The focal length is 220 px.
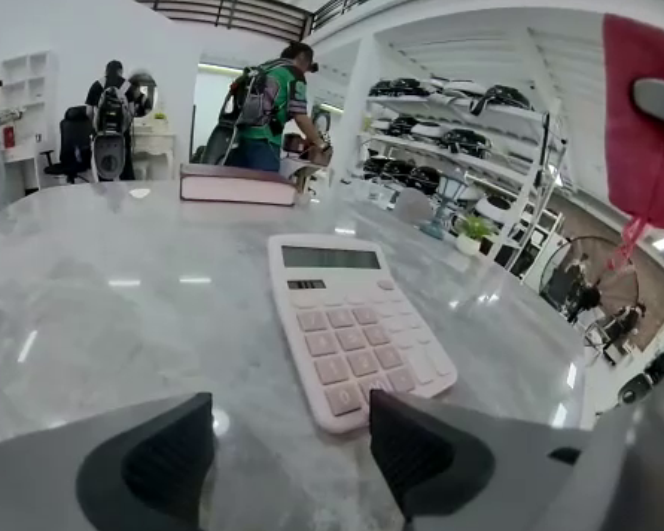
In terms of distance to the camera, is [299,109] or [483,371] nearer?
[483,371]

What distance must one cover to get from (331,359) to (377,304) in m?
0.070

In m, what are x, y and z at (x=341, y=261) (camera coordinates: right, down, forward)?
(0.009, -0.004, 0.198)

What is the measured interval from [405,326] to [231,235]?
8.59 inches

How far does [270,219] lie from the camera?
345 mm

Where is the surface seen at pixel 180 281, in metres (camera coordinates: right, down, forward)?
(-0.124, 0.012, 0.158)

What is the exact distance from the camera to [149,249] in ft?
0.594

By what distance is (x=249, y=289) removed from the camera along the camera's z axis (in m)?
0.179

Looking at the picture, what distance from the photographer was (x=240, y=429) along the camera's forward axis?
0.275 feet

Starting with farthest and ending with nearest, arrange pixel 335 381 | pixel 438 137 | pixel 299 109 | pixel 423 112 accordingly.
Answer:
pixel 423 112, pixel 438 137, pixel 299 109, pixel 335 381

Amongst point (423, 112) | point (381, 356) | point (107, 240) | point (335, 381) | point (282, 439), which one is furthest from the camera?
point (423, 112)

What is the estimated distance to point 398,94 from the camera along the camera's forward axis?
191.6 cm

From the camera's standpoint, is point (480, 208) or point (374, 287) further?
point (480, 208)

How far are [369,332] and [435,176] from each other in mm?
2156

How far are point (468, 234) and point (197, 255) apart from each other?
0.580 meters

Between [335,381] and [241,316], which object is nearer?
[335,381]

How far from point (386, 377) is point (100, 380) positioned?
6.40 inches

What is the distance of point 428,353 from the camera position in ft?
0.494

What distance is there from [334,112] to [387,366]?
7.358 metres

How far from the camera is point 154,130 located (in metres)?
1.901

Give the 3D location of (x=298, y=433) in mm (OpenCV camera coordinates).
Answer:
(-14, 83, 92)

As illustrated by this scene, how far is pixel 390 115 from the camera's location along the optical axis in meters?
2.522

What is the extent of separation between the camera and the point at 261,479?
0.221 feet
